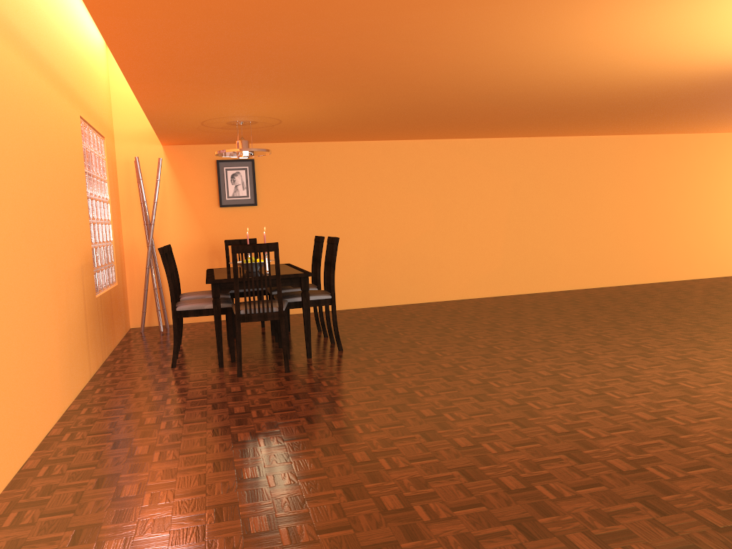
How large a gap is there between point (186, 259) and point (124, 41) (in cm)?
360

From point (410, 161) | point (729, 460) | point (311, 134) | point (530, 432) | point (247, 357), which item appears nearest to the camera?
point (729, 460)

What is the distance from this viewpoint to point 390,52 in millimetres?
3104

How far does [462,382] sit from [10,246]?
226 cm

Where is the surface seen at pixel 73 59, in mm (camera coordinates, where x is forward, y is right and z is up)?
(4228, -1948, 1433)

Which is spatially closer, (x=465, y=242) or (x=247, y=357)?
(x=247, y=357)

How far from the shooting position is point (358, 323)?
562 cm

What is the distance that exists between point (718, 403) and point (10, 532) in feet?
9.30

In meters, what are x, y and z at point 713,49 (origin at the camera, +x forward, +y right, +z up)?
(3.40, 1.86, 1.20)

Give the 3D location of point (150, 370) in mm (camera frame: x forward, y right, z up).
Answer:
(4148, -1410, -629)

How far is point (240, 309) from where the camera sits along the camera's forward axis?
387 centimetres

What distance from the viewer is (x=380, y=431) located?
107 inches

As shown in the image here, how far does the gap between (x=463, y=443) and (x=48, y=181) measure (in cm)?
247

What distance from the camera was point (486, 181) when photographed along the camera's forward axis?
6.83m

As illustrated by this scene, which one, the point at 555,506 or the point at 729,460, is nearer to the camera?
the point at 555,506

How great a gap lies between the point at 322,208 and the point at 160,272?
1.70 m

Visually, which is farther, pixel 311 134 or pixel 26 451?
pixel 311 134

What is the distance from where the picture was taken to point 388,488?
213cm

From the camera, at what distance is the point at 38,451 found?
2690 mm

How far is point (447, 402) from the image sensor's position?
3.08m

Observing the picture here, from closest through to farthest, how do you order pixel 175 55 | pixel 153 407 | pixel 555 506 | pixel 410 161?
pixel 555 506 → pixel 175 55 → pixel 153 407 → pixel 410 161

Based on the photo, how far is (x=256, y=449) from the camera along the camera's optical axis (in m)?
2.58

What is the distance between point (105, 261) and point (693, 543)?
178 inches
